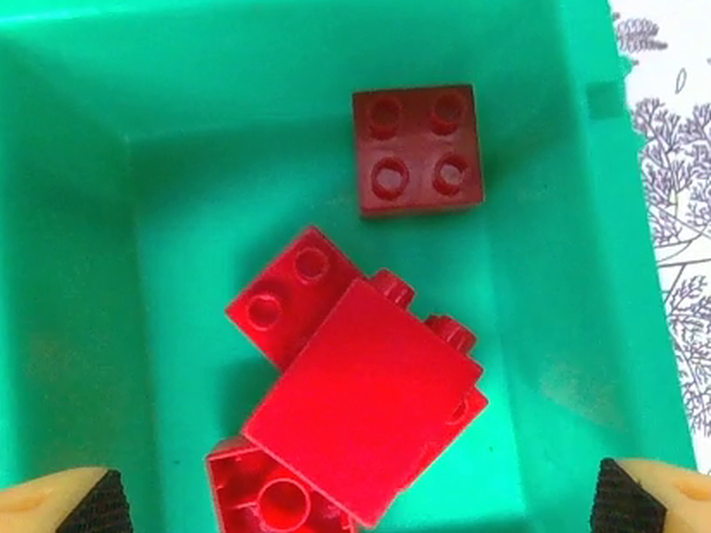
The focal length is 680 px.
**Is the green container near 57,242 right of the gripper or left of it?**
Looks like left.

